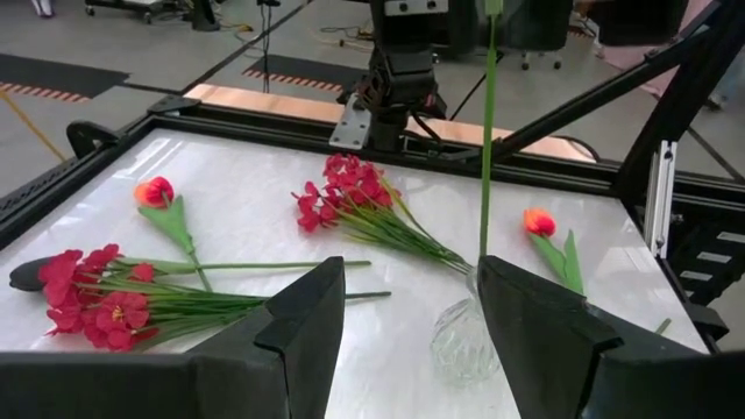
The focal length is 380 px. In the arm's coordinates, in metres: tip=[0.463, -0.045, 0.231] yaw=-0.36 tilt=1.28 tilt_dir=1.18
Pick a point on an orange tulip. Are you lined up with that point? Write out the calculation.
Orange tulip: pixel (539, 222)
Where the gripper would land if it went straight down: below the image
Gap right in the image ≈ 0.213 m
Gap up in the image ≈ 0.289 m
Image right, in the arm's axes = (cos(yaw), sin(yaw)) = (cos(-0.36), sin(-0.36)) = (0.936, -0.352)
Image up, in the arm's axes = (-sin(yaw), cos(yaw)) = (0.352, 0.936)
Move = gap right × image right + gap up × image up = 0.213 × (0.936, -0.352) + 0.289 × (0.352, 0.936) = (0.301, 0.196) m
Goal = tip + move = (0.463, -0.045) + (0.301, 0.196) = (0.764, 0.151) m
Length of the move = √(0.301² + 0.196²) = 0.359 m
Lined up (within 0.02 m)? 0.359 ≥ 0.02, so no
